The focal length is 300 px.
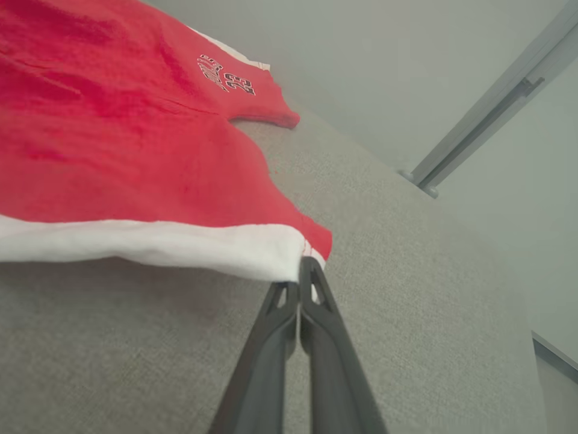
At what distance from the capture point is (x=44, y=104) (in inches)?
7.84

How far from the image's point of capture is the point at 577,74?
0.46 meters

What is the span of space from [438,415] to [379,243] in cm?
13.8

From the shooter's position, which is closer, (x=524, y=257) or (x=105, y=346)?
(x=105, y=346)

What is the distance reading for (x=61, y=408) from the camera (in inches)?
4.75

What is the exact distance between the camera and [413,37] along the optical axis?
53.0cm

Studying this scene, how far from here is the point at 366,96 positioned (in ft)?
2.03

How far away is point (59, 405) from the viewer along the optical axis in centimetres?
12.1

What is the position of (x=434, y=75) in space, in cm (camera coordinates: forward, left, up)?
(54.8, -26.2, 25.6)

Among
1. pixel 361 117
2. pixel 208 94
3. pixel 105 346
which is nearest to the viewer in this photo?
pixel 105 346

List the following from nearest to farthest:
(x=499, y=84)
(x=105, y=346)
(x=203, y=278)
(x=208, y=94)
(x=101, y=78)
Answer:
1. (x=105, y=346)
2. (x=203, y=278)
3. (x=101, y=78)
4. (x=208, y=94)
5. (x=499, y=84)

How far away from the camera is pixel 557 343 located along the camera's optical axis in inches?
29.55

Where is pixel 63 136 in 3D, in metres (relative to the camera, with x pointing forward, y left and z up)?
(0.186, 0.139, 0.049)

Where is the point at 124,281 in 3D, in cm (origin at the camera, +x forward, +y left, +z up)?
(16.1, 9.0, -3.6)

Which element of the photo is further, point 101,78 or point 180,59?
point 180,59

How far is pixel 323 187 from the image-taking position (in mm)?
286

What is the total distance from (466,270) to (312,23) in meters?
0.52

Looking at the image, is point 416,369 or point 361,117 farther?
point 361,117

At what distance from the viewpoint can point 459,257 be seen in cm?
31.9

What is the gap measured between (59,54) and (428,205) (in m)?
0.38

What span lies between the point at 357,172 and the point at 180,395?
0.27 meters

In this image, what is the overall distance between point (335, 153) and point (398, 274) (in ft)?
0.51
